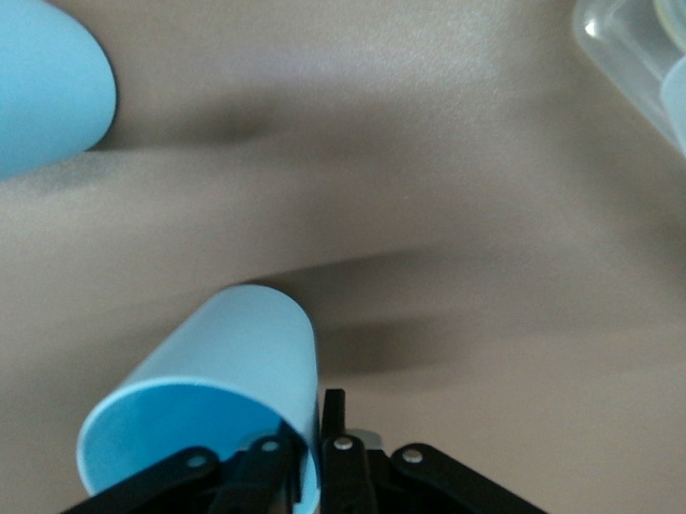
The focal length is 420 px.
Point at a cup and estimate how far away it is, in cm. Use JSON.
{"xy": [234, 372], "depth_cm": 12.5}
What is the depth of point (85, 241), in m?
0.197
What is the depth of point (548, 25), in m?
0.152
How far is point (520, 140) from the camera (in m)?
0.167
